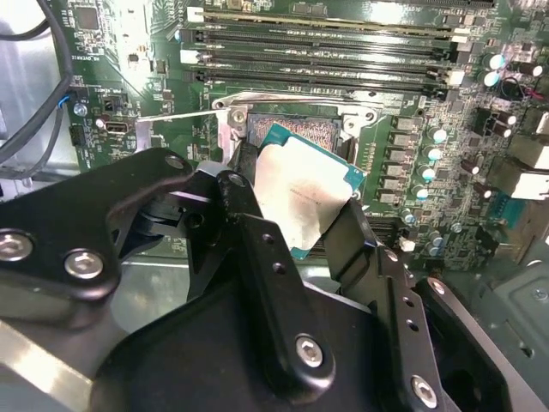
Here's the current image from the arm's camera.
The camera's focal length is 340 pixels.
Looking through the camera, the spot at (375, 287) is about 10.5cm away.
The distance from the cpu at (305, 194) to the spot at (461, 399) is 8.6cm.
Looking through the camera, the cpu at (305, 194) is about 14.3cm away.
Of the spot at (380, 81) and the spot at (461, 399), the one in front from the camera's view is the spot at (461, 399).
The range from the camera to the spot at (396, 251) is 25.5cm.
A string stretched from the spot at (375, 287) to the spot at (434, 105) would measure 15.7cm.
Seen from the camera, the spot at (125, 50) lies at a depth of 19.8cm.
